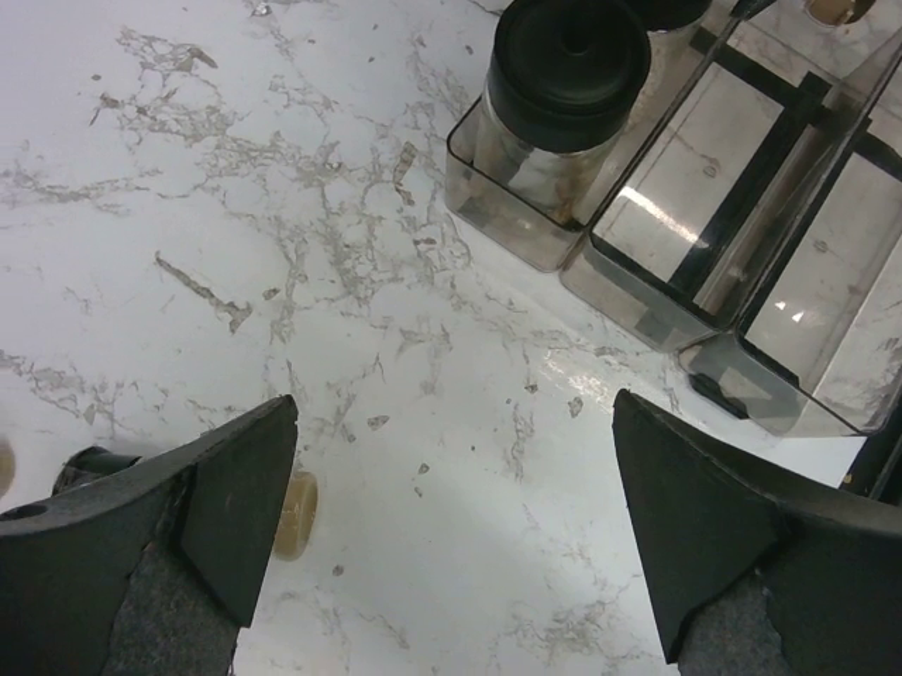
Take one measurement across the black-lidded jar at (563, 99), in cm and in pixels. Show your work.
Actual size ≈ 5.7 cm
Opposite edges: (491, 63), (621, 128)
Size in the image = √((621 - 491)² + (128 - 63)²) = 145 px
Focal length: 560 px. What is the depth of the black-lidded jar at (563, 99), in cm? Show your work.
Distance from the camera = focal length · actual size / size in the image = 560 · 5.7 / 145 = 22.0 cm
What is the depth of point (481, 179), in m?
0.257
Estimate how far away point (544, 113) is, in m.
0.209
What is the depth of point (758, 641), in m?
0.078
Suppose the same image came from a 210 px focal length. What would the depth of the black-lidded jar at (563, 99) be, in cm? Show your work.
Distance from the camera = focal length · actual size / size in the image = 210 · 5.7 / 145 = 8.3 cm
